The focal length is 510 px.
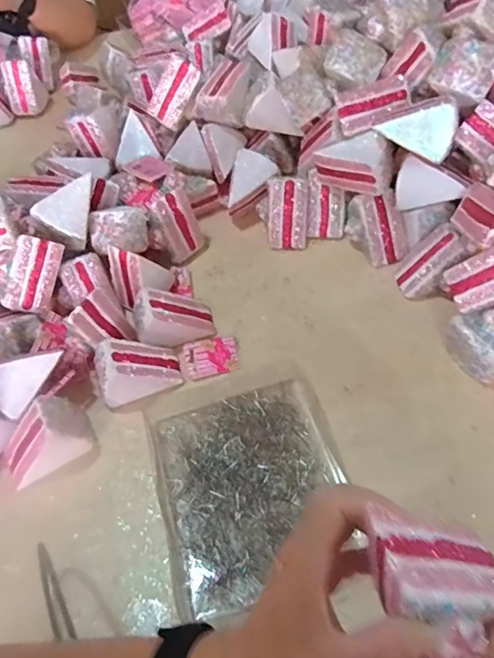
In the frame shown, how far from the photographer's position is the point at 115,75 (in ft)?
3.193

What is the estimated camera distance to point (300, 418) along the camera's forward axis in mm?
545

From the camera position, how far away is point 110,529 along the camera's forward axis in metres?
0.510

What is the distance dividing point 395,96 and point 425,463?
439 millimetres

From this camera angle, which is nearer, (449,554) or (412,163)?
(449,554)

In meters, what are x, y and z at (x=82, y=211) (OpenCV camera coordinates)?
(-0.205, -0.146, 0.631)

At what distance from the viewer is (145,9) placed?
111.9 cm

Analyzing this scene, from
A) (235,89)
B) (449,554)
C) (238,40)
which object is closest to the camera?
(449,554)

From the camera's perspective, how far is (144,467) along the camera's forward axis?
1.765ft

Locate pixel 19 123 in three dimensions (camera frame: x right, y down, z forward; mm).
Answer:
(-443, -400, 986)

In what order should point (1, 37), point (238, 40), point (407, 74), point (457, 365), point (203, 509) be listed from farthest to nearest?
1. point (1, 37)
2. point (238, 40)
3. point (407, 74)
4. point (457, 365)
5. point (203, 509)

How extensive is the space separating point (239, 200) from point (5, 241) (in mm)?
305

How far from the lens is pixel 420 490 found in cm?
49.1

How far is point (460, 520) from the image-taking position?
475 mm

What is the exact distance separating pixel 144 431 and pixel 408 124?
0.453 meters

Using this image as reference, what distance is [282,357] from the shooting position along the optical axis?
59.1 cm

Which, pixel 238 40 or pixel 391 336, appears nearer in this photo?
pixel 391 336

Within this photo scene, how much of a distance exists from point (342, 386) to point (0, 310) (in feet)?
1.402

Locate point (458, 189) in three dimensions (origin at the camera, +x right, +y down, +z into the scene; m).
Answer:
(0.246, -0.163, 0.590)

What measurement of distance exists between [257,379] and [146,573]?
22.6 cm

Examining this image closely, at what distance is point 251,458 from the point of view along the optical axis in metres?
0.522

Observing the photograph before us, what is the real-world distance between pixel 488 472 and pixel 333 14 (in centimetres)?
60.7

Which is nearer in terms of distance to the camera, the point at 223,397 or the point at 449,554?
the point at 449,554
